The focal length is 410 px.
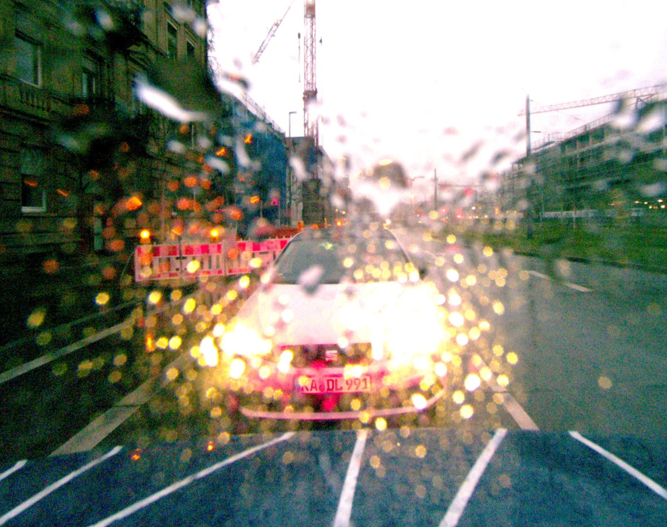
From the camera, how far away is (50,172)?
12700mm

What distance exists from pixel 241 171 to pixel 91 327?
18.3 m

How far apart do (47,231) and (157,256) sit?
4361mm

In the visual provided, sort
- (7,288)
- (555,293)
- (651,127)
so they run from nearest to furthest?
(555,293), (7,288), (651,127)

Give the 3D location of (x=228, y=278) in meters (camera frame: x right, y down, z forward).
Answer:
(-2.71, 0.33, 11.26)

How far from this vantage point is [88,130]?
1296 cm

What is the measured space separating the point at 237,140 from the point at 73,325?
18.8m

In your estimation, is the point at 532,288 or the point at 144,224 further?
the point at 144,224

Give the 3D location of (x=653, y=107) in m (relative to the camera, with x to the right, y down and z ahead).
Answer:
(52.47, -25.36, 60.40)

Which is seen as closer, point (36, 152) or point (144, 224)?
point (36, 152)

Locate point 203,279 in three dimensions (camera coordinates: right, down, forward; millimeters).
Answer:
(-3361, 367, 11251)

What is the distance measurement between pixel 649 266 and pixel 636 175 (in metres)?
69.0

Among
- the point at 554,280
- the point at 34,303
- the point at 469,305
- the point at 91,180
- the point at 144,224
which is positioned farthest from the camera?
the point at 144,224

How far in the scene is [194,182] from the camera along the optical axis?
23.1 m

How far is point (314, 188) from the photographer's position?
3566cm

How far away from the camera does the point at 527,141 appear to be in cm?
2571

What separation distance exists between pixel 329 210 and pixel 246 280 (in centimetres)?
2521

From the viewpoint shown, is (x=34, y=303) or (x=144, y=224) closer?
(x=34, y=303)

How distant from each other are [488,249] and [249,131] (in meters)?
17.5

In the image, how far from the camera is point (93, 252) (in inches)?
623

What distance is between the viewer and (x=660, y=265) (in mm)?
11251

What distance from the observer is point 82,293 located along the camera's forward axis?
400 inches

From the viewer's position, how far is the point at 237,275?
1153cm
